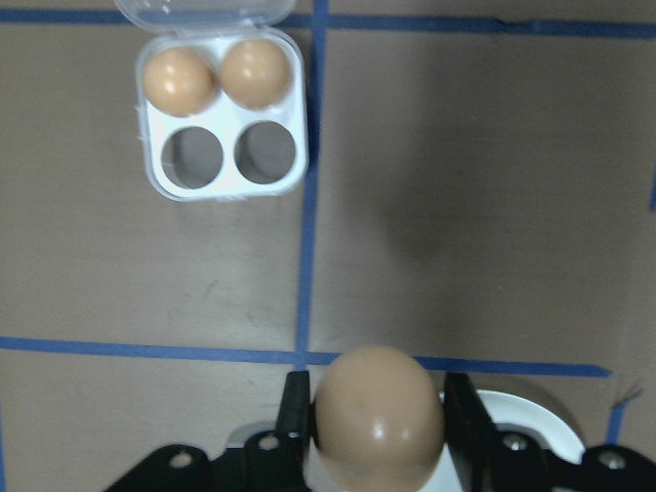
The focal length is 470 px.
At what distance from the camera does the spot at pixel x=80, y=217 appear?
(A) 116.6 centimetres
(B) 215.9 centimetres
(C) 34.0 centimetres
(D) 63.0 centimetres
(C)
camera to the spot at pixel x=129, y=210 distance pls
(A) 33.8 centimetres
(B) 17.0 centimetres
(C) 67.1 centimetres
(A)
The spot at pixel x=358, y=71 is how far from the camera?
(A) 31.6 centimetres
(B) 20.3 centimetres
(A)
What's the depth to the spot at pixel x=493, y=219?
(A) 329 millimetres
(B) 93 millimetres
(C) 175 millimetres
(A)
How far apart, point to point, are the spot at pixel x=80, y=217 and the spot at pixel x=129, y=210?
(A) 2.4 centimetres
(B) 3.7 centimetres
(B)
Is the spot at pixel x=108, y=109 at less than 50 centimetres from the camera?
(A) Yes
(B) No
(A)
